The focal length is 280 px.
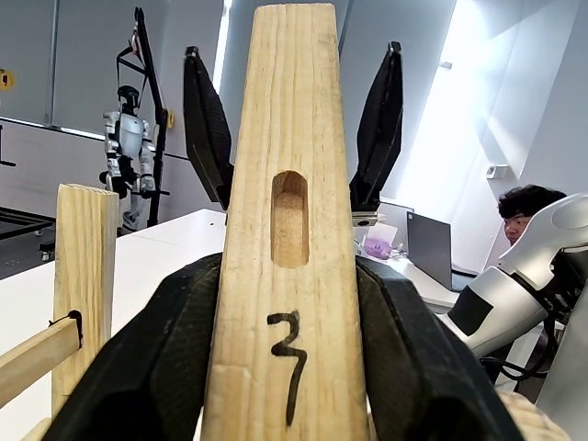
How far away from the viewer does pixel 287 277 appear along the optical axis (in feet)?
0.25

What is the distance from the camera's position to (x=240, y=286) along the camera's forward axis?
2.96 inches

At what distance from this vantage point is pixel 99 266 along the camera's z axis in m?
0.16

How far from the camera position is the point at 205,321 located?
0.07m

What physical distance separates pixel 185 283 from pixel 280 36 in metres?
0.12

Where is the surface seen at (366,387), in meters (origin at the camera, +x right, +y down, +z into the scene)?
(0.018, 0.036, 0.070)

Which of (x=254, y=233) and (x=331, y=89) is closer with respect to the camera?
(x=254, y=233)

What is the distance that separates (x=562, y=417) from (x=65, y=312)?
367mm

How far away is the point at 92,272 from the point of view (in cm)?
15.9

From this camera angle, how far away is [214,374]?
67mm

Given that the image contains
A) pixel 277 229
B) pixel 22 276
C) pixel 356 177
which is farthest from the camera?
pixel 22 276

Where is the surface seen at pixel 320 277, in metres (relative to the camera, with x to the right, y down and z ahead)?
(0.007, 0.010, 0.077)

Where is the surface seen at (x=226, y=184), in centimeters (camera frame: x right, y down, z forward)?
(-2.7, -2.3, 11.1)

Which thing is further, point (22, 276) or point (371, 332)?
point (22, 276)

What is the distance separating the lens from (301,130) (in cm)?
10.1

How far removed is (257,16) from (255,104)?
0.06 meters

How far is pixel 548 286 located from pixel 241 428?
12.92 inches

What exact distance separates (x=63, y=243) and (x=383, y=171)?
6.71 inches

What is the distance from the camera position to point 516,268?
287 mm

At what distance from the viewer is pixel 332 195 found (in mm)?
89

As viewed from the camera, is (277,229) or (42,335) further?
(42,335)

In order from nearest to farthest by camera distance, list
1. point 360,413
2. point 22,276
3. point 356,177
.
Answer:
point 360,413 < point 356,177 < point 22,276
